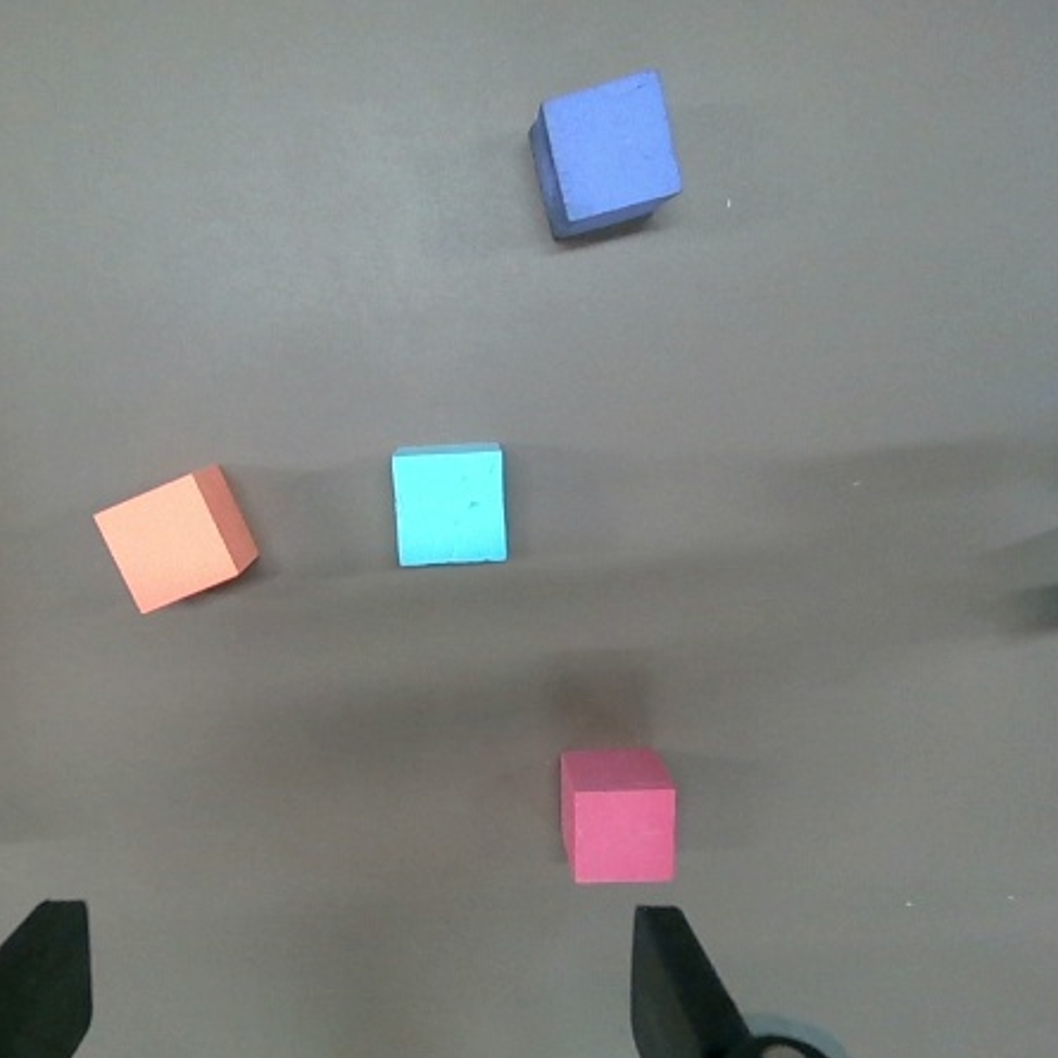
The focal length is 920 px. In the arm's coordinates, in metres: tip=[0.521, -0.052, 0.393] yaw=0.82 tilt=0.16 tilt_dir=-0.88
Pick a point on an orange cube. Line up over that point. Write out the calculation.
Orange cube: pixel (181, 538)
Where the gripper would land: (417, 539)
Gap right in the picture: about -0.126 m
Gap up in the picture: about 0.003 m
Picture right, in the arm's axes = (cos(yaw), sin(yaw)) = (cos(0.82), sin(0.82)) = (0.682, 0.731)
Picture up, in the arm's axes = (-sin(yaw), cos(yaw)) = (-0.731, 0.682)
Move = gap right * picture right + gap up * picture up = -0.126 * (0.682, 0.731) + 0.003 * (-0.731, 0.682) = (-0.088, -0.090) m
Target = tip + move = (0.521, -0.052) + (-0.088, -0.090) = (0.433, -0.142) m
Distance to move = sqrt((-0.088)^2 + (-0.090)^2) = 0.126 m
Lined up before moving (within 0.02 m)? 0.126 >= 0.02, so no
